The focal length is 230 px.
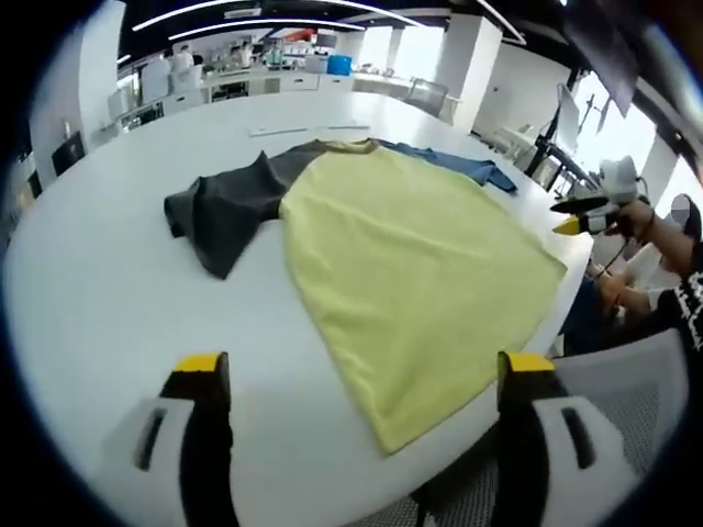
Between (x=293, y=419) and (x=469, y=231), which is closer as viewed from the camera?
(x=293, y=419)

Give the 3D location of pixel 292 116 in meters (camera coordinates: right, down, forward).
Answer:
(-0.182, -0.375, 0.517)

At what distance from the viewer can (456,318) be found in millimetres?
192

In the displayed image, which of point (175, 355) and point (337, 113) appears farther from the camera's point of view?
point (337, 113)

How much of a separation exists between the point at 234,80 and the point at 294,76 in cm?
63.5

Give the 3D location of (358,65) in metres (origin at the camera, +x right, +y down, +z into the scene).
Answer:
(-0.064, -4.877, 4.387)

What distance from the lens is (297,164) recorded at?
12.72 inches

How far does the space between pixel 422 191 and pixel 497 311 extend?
0.662 ft

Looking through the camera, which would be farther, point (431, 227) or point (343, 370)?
point (431, 227)

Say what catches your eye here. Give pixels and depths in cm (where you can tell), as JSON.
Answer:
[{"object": "dark grey garment", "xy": [225, 209], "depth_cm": 22.6}, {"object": "white table", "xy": [111, 286]}, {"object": "yellow garment", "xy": [408, 251], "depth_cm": 23.7}, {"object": "mesh chair", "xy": [616, 385]}]

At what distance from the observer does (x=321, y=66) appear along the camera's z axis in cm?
204.6

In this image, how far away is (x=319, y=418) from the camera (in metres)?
0.124

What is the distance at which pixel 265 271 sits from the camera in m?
0.195

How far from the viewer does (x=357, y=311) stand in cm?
18.3

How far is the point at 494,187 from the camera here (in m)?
0.424

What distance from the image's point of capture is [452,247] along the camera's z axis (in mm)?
255

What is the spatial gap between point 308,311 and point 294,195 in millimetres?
152
